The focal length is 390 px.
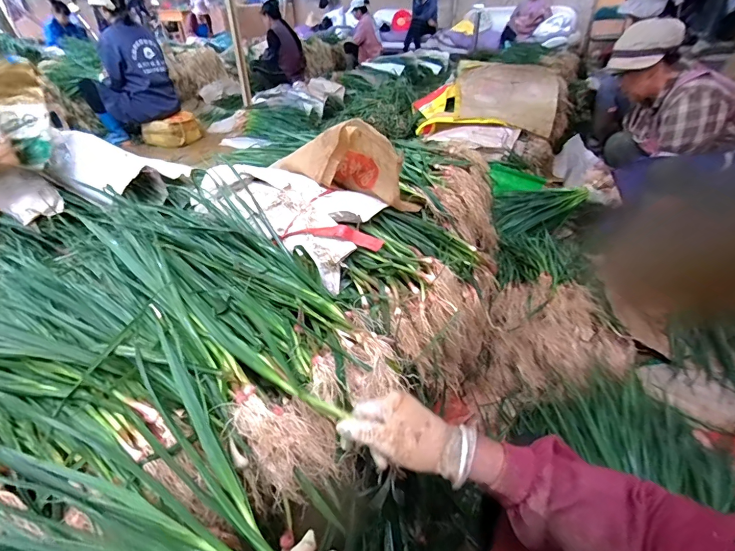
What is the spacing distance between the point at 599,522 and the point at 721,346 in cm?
127.8

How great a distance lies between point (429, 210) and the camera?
35.18 inches

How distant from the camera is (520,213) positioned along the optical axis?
5.643ft

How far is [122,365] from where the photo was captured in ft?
1.630

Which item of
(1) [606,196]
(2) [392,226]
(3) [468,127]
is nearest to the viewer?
(2) [392,226]

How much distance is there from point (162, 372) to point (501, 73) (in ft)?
7.734

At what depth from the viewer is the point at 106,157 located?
5.603ft

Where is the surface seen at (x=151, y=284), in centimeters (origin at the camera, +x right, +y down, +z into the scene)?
(-32.5, 1.3, 59.0)

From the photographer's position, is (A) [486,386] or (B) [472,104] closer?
(A) [486,386]

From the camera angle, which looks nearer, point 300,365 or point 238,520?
point 238,520

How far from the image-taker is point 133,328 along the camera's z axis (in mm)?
539

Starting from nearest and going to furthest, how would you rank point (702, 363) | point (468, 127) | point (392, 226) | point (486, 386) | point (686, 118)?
point (392, 226), point (486, 386), point (702, 363), point (686, 118), point (468, 127)

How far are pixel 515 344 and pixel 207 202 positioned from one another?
32.76 inches

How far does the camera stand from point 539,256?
119.1 cm

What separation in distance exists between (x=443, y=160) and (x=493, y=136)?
1243 millimetres

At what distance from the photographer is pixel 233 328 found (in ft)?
1.877

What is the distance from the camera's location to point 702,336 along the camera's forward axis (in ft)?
4.102

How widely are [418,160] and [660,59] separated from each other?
4.423 feet

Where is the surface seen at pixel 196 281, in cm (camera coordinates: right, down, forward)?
(-27.0, 1.0, 61.9)

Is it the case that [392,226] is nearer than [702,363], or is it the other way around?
[392,226]

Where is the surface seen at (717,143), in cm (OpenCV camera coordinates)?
(121.3, -45.9, 135.8)

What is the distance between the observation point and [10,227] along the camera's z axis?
1517mm

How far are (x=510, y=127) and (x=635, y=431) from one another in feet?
5.578
